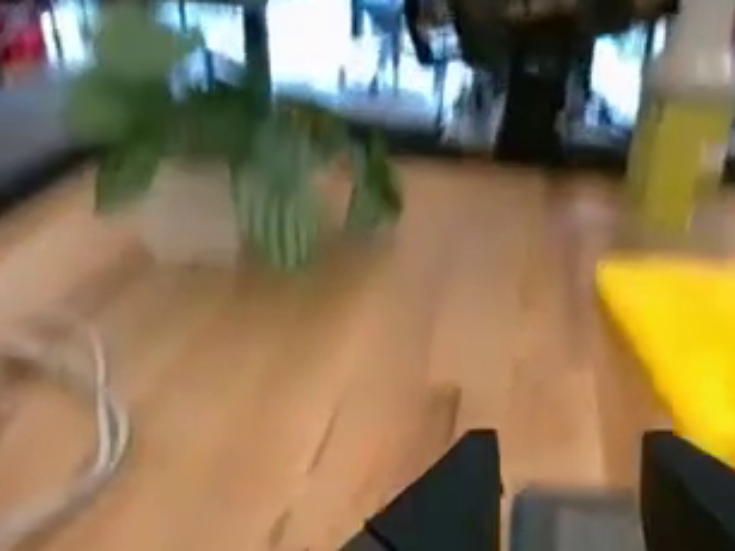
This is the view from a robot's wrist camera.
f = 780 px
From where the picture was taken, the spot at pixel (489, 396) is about 14.9in away.
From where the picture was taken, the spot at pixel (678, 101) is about 20.7in away.
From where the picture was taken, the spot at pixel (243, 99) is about 18.6in away.
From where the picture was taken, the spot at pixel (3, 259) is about 20.7in away.
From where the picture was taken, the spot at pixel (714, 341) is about 15.5in away.
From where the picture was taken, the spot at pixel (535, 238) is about 21.9in away.
